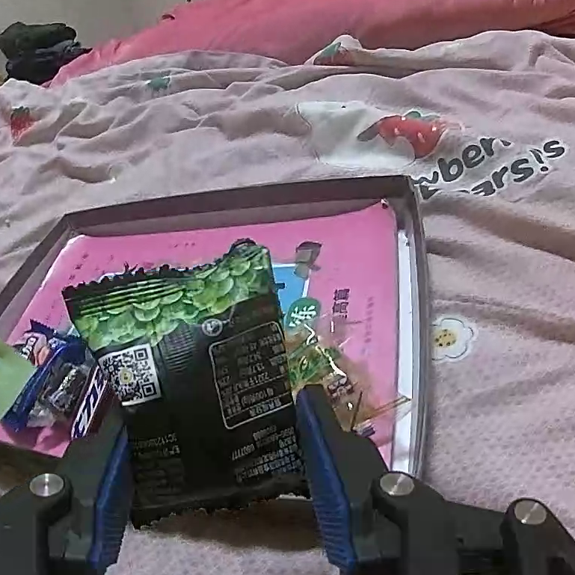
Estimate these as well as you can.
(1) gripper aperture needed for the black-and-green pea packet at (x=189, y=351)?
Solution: About 0.039 m, judging by the image.
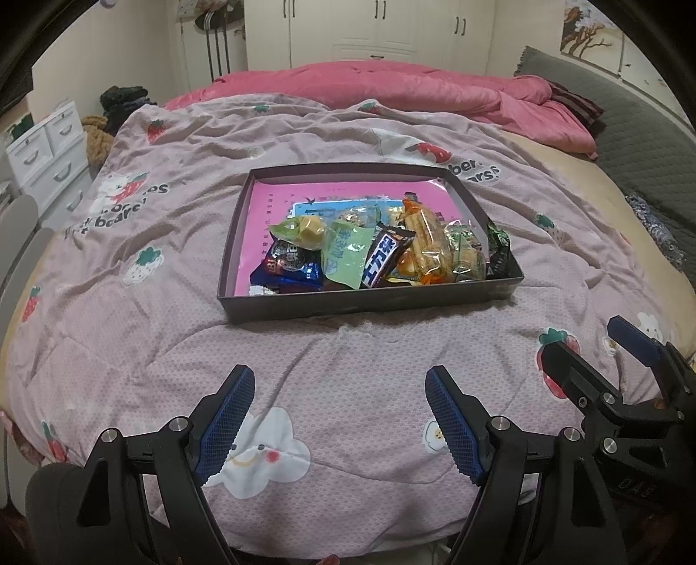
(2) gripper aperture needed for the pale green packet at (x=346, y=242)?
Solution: About 0.041 m, judging by the image.
